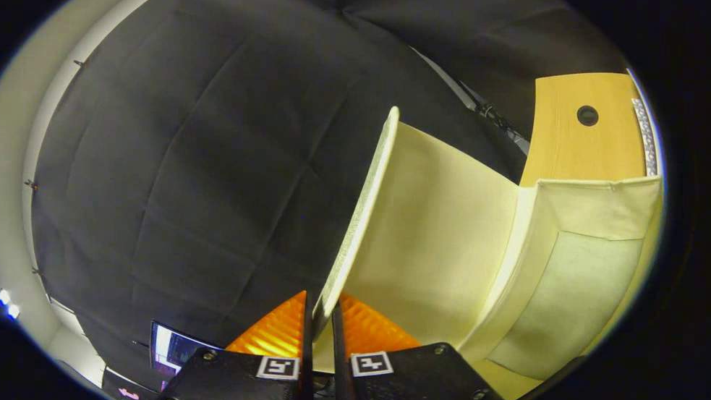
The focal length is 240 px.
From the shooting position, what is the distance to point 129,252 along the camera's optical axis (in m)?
0.505

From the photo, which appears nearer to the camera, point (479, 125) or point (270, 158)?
point (270, 158)

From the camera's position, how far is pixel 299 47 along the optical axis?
549 mm

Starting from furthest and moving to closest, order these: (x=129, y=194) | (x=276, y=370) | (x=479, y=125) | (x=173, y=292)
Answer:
1. (x=479, y=125)
2. (x=173, y=292)
3. (x=129, y=194)
4. (x=276, y=370)

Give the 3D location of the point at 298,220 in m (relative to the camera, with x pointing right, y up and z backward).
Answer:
(-0.163, -0.070, -0.667)

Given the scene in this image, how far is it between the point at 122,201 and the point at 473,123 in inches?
49.95

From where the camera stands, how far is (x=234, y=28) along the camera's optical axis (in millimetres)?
470

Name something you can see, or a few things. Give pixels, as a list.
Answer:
- open box [573, 276]

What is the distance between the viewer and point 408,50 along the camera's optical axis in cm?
62.7

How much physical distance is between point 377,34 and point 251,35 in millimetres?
397

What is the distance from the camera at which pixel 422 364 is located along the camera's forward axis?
0.211 feet

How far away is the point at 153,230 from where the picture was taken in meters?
0.531

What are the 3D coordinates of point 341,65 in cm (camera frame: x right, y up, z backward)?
(-2.6, 45.3, -59.5)

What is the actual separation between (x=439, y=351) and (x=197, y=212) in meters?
0.695

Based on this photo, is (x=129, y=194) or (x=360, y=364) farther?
(x=129, y=194)

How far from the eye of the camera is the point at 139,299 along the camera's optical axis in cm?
53.0

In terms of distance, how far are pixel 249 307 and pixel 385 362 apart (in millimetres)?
790

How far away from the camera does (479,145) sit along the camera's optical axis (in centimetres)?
81.9
